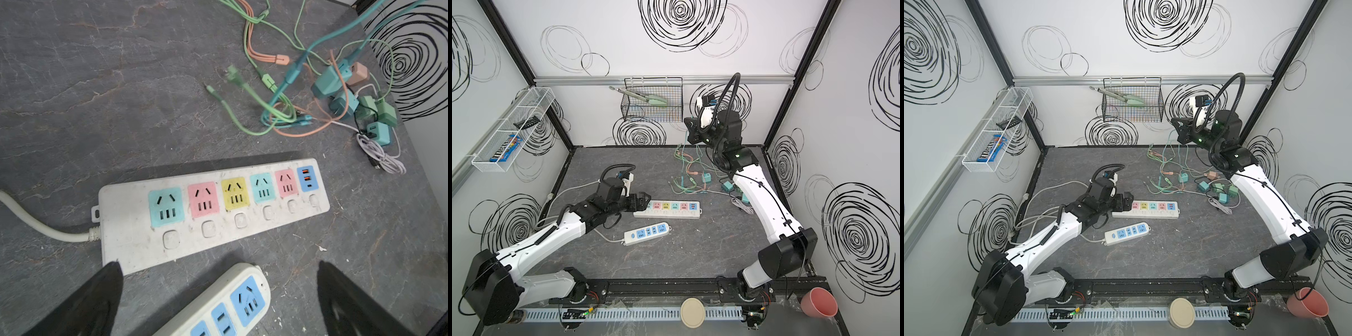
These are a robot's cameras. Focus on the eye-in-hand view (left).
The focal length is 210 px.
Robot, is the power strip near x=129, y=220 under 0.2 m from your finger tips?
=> Yes
